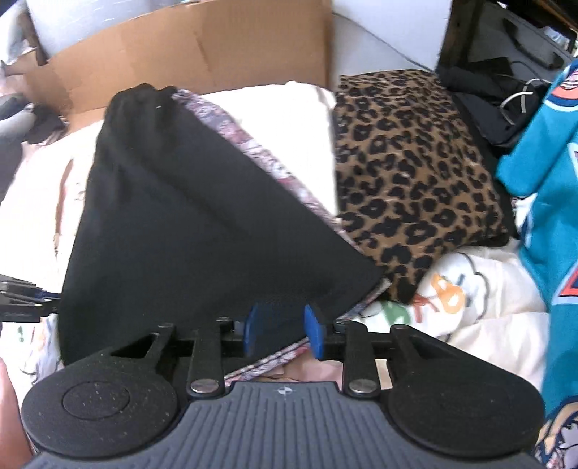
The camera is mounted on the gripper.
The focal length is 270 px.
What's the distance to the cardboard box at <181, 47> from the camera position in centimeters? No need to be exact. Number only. 39
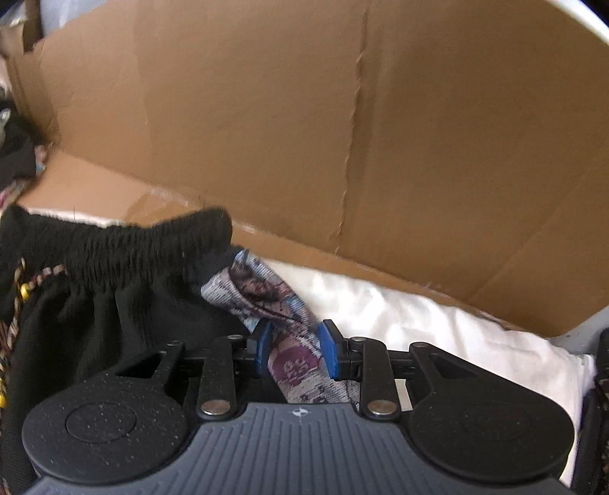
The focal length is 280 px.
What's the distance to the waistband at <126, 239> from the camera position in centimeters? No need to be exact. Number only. 15
